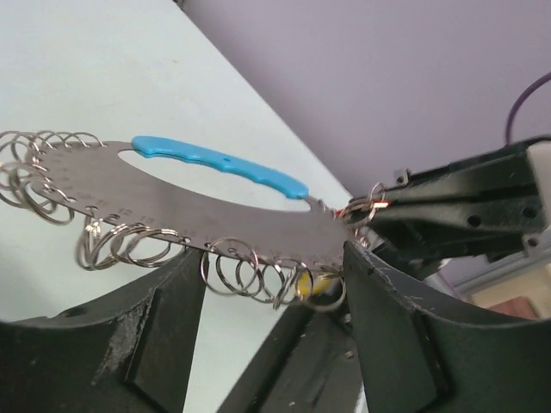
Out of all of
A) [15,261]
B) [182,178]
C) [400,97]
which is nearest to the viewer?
[15,261]

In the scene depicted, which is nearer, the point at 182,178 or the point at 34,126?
the point at 34,126

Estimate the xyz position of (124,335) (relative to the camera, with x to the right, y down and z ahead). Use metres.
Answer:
(-0.032, 0.027, 0.070)

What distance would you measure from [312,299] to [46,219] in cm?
37.4

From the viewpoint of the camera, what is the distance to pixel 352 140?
0.818 meters

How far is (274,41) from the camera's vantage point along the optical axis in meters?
0.811

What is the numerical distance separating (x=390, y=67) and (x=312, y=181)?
296 mm

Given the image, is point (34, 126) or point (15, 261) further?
point (34, 126)

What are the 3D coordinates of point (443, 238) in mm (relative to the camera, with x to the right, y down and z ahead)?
(125, 23, 254)

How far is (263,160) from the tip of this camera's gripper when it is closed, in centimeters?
52.1

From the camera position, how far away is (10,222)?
326 mm

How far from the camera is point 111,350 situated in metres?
0.065

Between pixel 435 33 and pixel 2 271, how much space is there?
773mm

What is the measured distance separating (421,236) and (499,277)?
2.198 ft

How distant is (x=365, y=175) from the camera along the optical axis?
2.749 feet

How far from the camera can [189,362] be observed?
123mm

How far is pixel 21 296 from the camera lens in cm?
29.8

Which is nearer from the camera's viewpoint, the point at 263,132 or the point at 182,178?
the point at 182,178

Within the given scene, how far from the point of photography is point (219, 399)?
356 millimetres

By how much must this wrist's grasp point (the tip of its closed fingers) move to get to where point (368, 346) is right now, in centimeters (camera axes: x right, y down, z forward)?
(3.2, 2.8, -3.7)

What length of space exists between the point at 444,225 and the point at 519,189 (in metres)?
0.053

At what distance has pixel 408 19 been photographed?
667 millimetres

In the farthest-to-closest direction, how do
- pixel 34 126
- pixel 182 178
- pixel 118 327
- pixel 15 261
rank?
pixel 182 178 > pixel 34 126 > pixel 15 261 > pixel 118 327

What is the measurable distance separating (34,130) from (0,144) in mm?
42

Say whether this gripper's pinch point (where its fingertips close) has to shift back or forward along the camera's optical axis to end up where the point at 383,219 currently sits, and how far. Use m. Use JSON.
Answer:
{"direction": "forward", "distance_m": 0.088}

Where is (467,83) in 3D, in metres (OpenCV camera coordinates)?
(0.376, -0.249, 0.664)

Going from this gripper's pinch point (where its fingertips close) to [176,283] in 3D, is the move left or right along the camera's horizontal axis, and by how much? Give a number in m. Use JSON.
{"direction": "left", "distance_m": 0.030}
